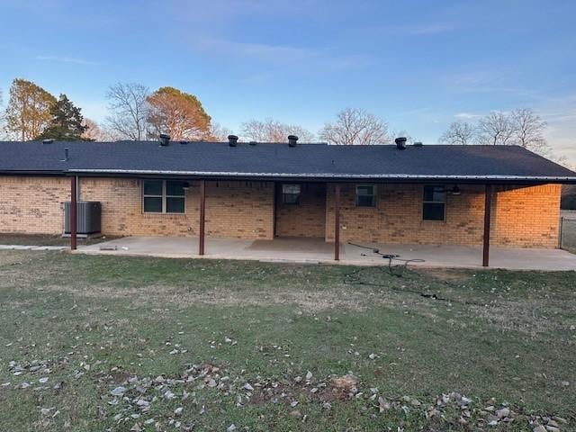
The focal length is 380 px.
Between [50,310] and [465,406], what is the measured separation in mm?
4846

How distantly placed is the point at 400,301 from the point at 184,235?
880 cm

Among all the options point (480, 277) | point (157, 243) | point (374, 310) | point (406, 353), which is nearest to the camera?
point (406, 353)

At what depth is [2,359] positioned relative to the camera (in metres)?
3.40

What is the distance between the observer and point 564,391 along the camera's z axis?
9.79ft

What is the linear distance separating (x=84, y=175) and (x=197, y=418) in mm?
9389

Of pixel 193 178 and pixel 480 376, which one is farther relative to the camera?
pixel 193 178

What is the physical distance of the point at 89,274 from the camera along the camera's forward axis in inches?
285

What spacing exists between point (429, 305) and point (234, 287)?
313cm

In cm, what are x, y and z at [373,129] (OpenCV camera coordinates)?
(843, -861, 3744)

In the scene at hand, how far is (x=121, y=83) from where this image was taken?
3891 centimetres

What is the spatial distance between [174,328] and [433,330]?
2998mm

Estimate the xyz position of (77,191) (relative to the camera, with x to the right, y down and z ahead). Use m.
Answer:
(-7.15, -0.84, 12.84)

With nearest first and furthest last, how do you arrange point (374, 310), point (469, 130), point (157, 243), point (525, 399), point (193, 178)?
1. point (525, 399)
2. point (374, 310)
3. point (193, 178)
4. point (157, 243)
5. point (469, 130)

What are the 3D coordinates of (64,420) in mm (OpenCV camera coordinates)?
(-1480, 1355, 2498)

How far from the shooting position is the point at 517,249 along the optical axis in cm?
1125

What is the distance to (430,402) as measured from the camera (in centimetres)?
280

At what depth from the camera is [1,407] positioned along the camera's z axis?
262 cm

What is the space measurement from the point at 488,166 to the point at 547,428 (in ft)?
32.5

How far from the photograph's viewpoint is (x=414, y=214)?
11.9 meters

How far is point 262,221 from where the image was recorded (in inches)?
498

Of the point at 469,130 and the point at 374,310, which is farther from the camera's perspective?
the point at 469,130

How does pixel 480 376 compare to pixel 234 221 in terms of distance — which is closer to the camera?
pixel 480 376
